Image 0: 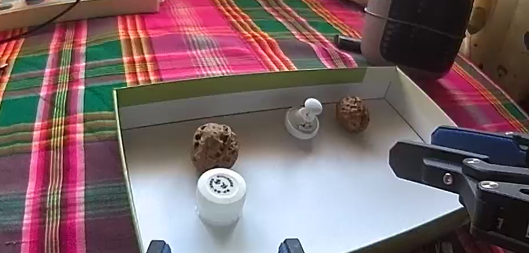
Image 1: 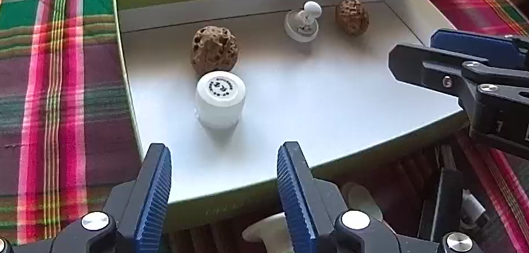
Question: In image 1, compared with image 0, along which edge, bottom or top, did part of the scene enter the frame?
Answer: Bottom

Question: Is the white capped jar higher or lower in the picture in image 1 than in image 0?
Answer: Higher

